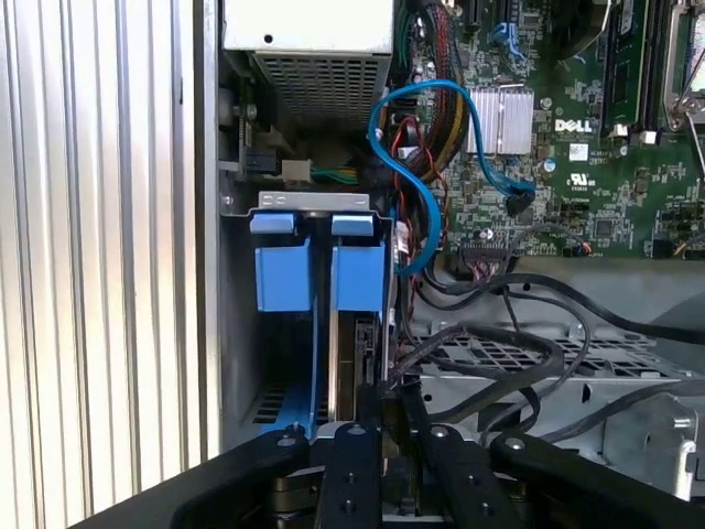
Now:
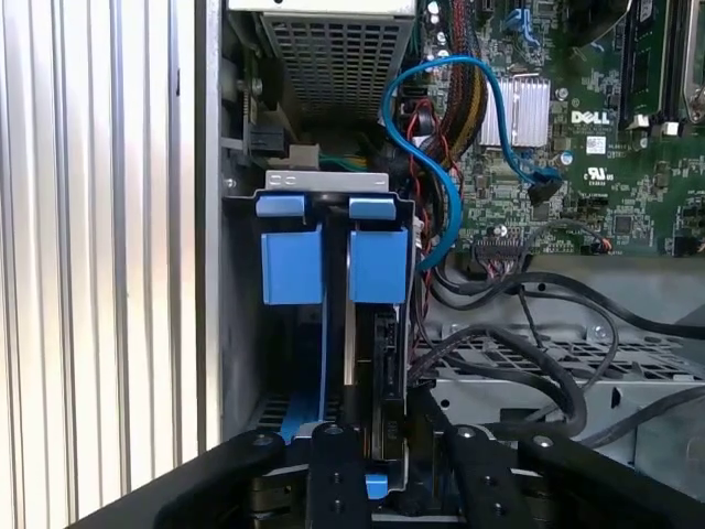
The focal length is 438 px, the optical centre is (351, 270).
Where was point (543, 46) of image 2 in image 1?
[529, 57]
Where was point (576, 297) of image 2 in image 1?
[556, 298]
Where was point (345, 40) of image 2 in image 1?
[330, 70]
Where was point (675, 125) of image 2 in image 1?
[653, 133]
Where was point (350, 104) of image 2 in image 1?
[342, 118]
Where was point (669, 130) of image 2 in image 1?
[647, 139]
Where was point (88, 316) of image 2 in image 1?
[99, 314]
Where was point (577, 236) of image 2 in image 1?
[560, 239]
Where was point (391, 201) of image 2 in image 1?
[370, 218]
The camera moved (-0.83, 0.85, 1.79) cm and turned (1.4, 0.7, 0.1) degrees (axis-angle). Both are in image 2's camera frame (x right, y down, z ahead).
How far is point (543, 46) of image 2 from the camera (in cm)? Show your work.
In image 1: (529, 57)
Lens distortion: small
Corrected for the turn = (529, 57) rotated by (-1.4, -0.7, -0.1) degrees = (520, 71)
Shift in y = 71 - 46 = 25 px
Pixels from centre = 71 - 270 = -199 px
Depth = (focal length × move down - pixels from centre × move ahead) / shift = (438 × 0.85 - (-199) × 1.79) / 25 = (372.3 - (-356.21)) / 25 = 728.51 / 25 = 29.1 cm
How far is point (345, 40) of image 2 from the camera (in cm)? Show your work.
In image 1: (330, 70)
Lens distortion: small
Corrected for the turn = (330, 70) rotated by (-1.4, -0.7, -0.1) degrees = (325, 83)
Shift in y = 83 - 40 = 43 px
Pixels from centre = 83 - 270 = -187 px
Depth = (focal length × move down - pixels from centre × move ahead) / shift = (438 × 0.85 - (-187) × 1.79) / 43 = (372.3 - (-334.73)) / 43 = 707.03 / 43 = 16.4 cm
